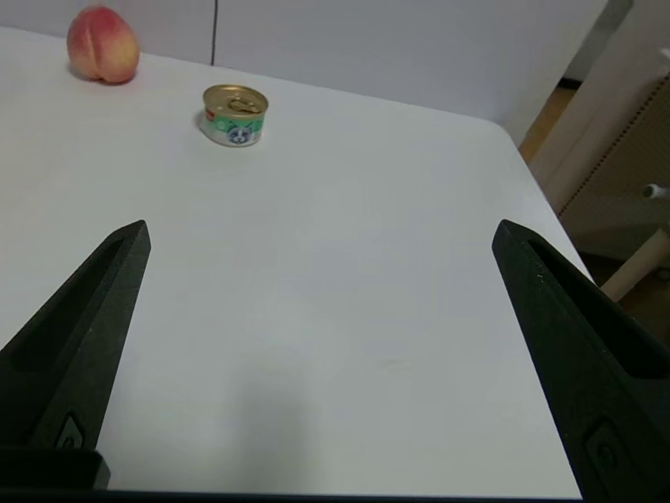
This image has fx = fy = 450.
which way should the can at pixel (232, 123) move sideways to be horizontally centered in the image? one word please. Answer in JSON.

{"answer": "right"}

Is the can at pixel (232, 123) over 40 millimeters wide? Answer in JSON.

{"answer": true}

